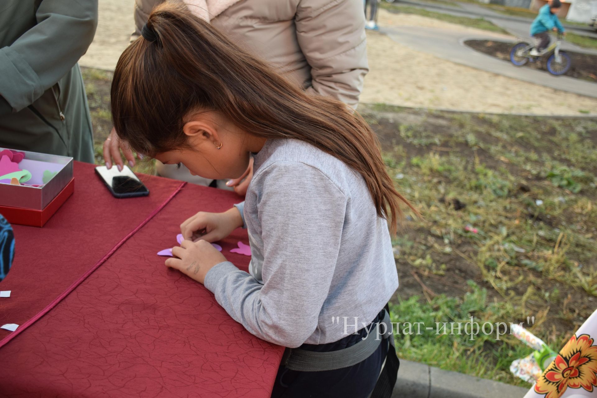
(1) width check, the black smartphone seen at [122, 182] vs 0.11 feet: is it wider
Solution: yes
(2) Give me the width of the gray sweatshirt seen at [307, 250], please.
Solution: 1.0 feet
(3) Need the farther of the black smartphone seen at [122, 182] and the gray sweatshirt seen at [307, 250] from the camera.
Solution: the black smartphone
